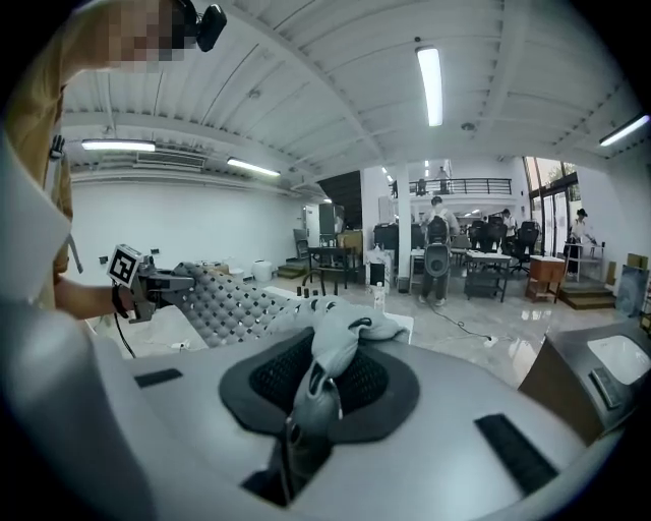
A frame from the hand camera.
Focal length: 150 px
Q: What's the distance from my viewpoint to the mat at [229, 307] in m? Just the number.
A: 0.30
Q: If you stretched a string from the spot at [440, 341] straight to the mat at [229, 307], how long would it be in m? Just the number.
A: 1.90
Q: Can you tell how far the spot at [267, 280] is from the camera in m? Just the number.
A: 3.87
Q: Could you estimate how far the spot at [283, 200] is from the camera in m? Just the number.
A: 4.79
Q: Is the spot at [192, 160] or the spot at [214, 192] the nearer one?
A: spot at [192, 160]
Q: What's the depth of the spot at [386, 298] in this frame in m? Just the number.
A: 2.51
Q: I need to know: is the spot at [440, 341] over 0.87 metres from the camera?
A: yes
